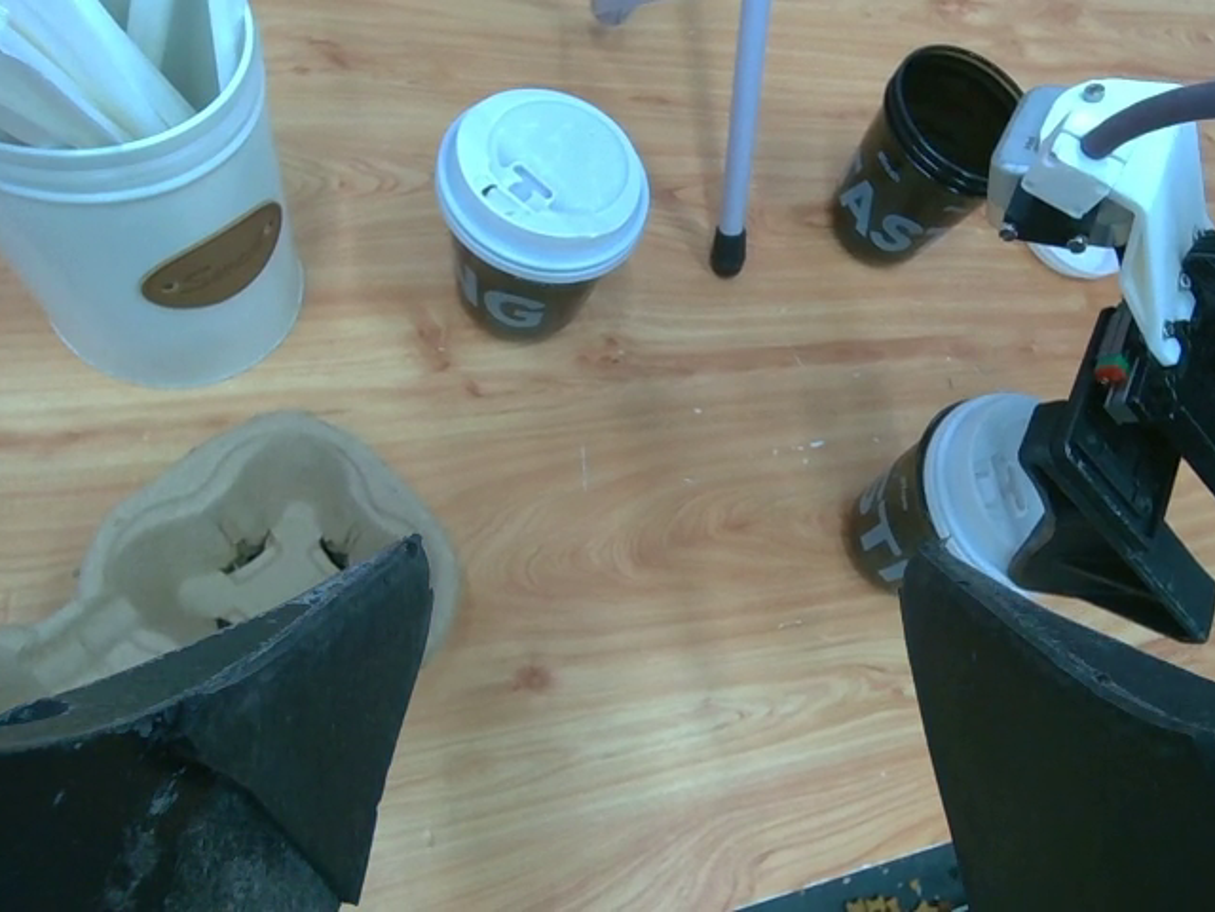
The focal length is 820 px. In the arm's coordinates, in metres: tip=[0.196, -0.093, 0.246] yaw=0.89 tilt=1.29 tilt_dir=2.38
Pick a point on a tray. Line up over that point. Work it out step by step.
Tray: pixel (158, 512)
Going straight down, the gripper lands at: (514, 699)
Gap right in the image ≈ -0.130 m
Gap up in the image ≈ 0.045 m
Image right, in the arm's axes = (cos(yaw), sin(yaw)) = (cos(0.89), sin(0.89)) = (0.629, 0.777)
Image up, in the arm's axes = (-sin(yaw), cos(yaw)) = (-0.777, 0.629)
Move = gap right · image right + gap up · image up = -0.130 · (0.629, 0.777) + 0.045 · (-0.777, 0.629) = (-0.117, -0.073) m
Goal = tip + move = (0.196, -0.093) + (-0.117, -0.073) = (0.079, -0.166) m
Length of the move = √((-0.117)² + (-0.073)²) = 0.138 m
Already lined up (within 0.02 m)? 0.138 ≥ 0.02, so no
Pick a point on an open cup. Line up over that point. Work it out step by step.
Open cup: pixel (917, 160)
Going straight down, the gripper lands at: (514, 699)
Gap right in the image ≈ 0.170 m
Gap up in the image ≈ 0.260 m
Image right, in the arm's axes = (cos(yaw), sin(yaw)) = (cos(0.89), sin(0.89)) = (0.629, 0.777)
Image up, in the arm's axes = (-sin(yaw), cos(yaw)) = (-0.777, 0.629)
Move = gap right · image right + gap up · image up = 0.170 · (0.629, 0.777) + 0.260 · (-0.777, 0.629) = (-0.095, 0.296) m
Goal = tip + move = (0.196, -0.093) + (-0.095, 0.296) = (0.101, 0.203) m
Length of the move = √((-0.095)² + 0.296²) = 0.311 m
Already lined up (within 0.02 m)? 0.311 ≥ 0.02, so no
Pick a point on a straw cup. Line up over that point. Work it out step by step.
Straw cup: pixel (139, 247)
Going straight down, the gripper lands at: (514, 699)
Gap right in the image ≈ -0.148 m
Gap up in the image ≈ 0.129 m
Image right, in the arm's axes = (cos(yaw), sin(yaw)) = (cos(0.89), sin(0.89)) = (0.629, 0.777)
Image up, in the arm's axes = (-sin(yaw), cos(yaw)) = (-0.777, 0.629)
Move = gap right · image right + gap up · image up = -0.148 · (0.629, 0.777) + 0.129 · (-0.777, 0.629) = (-0.193, -0.034) m
Goal = tip + move = (0.196, -0.093) + (-0.193, -0.034) = (0.003, -0.127) m
Length of the move = √((-0.193)² + (-0.034)²) = 0.196 m
Already lined up (within 0.02 m)? 0.196 ≥ 0.02, so no
